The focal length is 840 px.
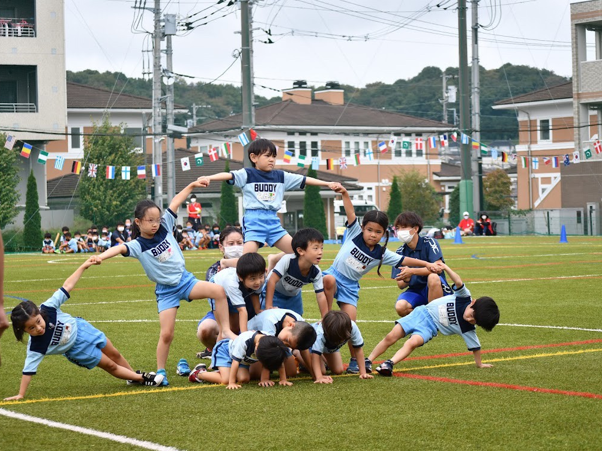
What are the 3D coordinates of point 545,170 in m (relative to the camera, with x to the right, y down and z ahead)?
(18.00, -4.08, 61.36)

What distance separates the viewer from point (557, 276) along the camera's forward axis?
56.8ft

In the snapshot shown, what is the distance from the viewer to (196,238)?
120ft

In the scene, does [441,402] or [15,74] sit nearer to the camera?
[441,402]

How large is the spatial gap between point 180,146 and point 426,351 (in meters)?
70.9

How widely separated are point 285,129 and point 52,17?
25.2m

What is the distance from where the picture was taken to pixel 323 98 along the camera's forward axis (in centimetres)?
7767

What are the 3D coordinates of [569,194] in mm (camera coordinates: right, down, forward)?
(14943, -1751, 46368)

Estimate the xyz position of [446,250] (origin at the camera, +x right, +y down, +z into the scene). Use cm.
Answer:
(478, 84, 2750)

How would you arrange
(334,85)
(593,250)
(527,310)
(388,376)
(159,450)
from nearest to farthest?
(159,450), (388,376), (527,310), (593,250), (334,85)

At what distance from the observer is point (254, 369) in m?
7.66

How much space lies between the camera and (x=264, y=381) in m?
7.23

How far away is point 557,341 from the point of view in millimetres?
9260

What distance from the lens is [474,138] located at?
49.4m

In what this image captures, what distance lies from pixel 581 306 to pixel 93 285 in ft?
34.6

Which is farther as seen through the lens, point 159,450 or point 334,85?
point 334,85

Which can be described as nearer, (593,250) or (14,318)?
(14,318)

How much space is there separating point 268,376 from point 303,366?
2.99 feet

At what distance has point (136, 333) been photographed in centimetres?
1083

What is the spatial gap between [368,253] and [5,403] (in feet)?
12.2

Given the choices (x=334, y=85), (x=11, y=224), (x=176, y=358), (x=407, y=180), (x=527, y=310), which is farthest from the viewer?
(x=334, y=85)

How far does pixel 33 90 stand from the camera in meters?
44.8

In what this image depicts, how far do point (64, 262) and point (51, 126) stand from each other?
2026cm
